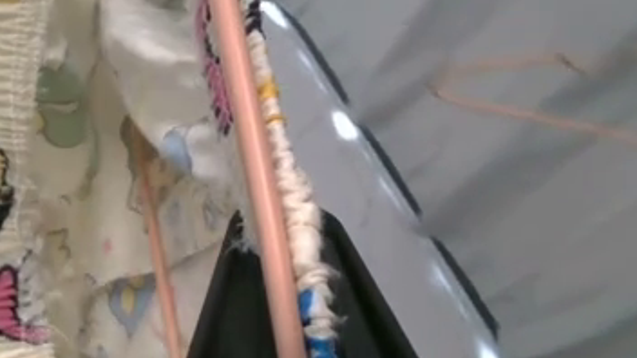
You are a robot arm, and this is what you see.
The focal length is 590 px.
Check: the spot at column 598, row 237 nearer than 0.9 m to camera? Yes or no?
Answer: No
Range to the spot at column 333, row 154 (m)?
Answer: Approximately 1.7 m
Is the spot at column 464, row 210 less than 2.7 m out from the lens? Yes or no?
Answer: Yes
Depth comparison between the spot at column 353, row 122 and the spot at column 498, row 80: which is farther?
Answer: The spot at column 353, row 122
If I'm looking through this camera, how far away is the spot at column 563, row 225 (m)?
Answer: Approximately 1.5 m
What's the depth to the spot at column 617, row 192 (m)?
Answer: Approximately 1.4 m
